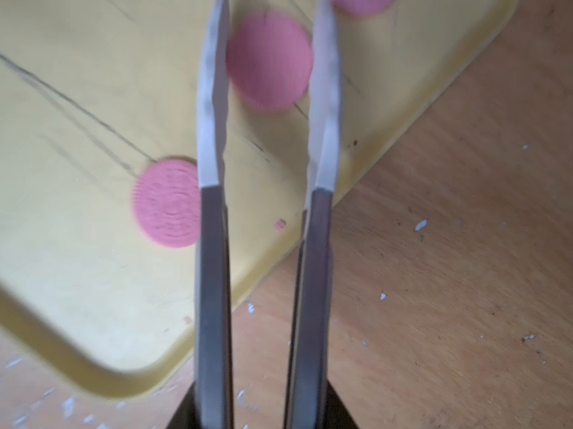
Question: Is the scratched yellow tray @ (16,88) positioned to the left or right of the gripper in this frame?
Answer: Looks like left.

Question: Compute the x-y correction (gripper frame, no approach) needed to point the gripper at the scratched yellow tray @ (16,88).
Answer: It's 113 millimeters left and 84 millimeters up.

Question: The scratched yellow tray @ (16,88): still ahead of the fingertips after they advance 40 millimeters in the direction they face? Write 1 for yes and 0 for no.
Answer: 1

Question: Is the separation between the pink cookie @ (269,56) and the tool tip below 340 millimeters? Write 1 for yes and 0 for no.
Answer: 1

